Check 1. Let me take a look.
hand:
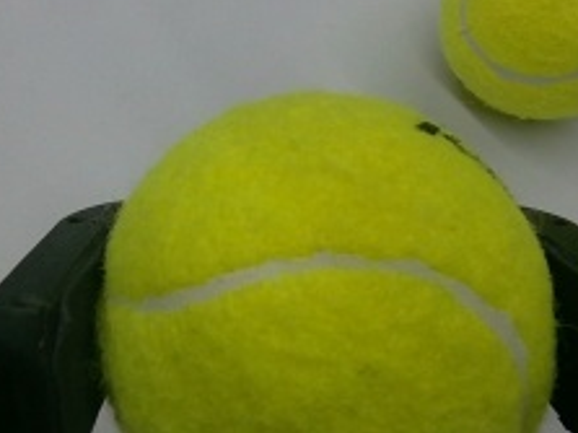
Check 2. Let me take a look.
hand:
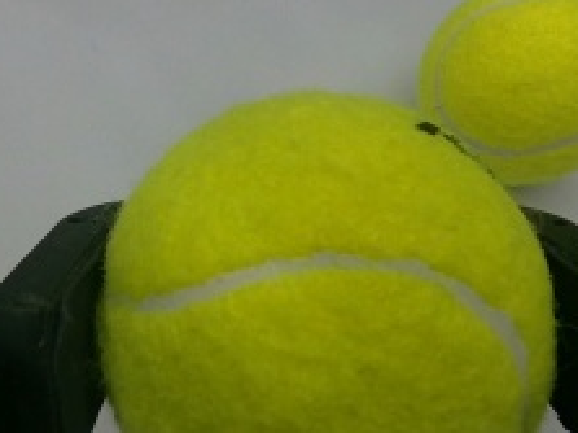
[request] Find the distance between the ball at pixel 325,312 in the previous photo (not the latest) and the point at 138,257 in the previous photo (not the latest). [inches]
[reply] Roughly 1.0 inches
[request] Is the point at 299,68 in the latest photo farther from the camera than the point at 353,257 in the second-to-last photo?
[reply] Yes
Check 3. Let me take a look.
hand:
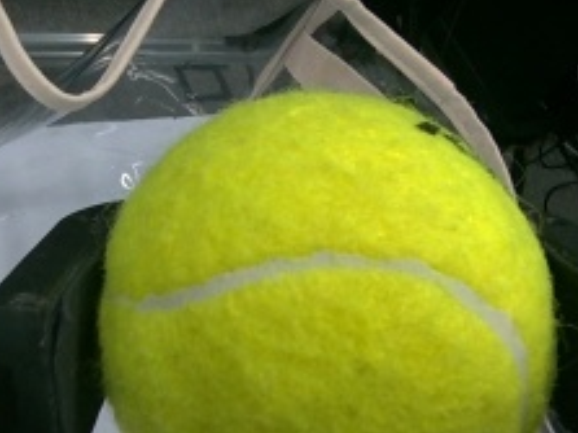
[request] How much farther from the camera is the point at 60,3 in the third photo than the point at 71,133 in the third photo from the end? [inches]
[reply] 42.0 inches
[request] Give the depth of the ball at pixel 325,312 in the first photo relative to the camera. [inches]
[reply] Roughly 2.4 inches
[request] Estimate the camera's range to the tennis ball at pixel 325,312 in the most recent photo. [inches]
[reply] Roughly 2.4 inches
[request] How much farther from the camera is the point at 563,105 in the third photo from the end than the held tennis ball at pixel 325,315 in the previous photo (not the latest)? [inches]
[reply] 4.0 inches
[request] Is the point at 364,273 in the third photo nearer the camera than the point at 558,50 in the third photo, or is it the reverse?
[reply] The point at 364,273 in the third photo
